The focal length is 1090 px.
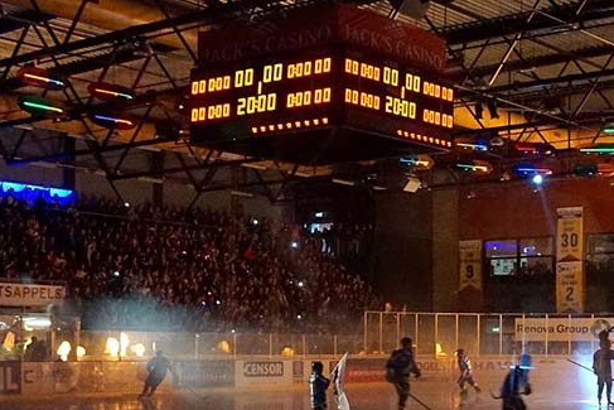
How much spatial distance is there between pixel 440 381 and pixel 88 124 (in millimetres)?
15934

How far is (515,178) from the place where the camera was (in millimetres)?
42333

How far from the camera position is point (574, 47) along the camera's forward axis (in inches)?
1139

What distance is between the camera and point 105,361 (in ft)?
107

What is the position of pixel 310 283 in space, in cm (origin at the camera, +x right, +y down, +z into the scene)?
(15, 331, 4611)

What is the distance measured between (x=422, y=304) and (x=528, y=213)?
628 cm

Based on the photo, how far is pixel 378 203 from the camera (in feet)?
168

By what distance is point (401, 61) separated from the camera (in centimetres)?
1713

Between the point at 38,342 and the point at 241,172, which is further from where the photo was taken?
the point at 241,172

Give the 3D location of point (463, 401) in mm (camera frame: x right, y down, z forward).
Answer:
(4365, 5502, 30511)

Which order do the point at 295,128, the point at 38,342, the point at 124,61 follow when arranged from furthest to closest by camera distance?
the point at 38,342 → the point at 124,61 → the point at 295,128

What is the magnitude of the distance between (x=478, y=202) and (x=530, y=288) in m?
4.83

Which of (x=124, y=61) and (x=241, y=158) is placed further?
(x=241, y=158)

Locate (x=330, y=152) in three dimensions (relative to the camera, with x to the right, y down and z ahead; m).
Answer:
(0.39, -0.86, 17.85)

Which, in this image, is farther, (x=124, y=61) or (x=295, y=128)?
(x=124, y=61)

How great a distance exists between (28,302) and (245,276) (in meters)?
12.5

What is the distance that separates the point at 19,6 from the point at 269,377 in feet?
57.7

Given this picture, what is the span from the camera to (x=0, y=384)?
97.8 feet

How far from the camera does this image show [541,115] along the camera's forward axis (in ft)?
106

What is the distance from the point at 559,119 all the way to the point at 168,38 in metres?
12.0

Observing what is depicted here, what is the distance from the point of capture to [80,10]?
20467mm

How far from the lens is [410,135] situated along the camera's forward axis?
17294mm

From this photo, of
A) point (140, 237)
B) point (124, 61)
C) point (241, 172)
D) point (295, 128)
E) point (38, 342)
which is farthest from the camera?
point (241, 172)
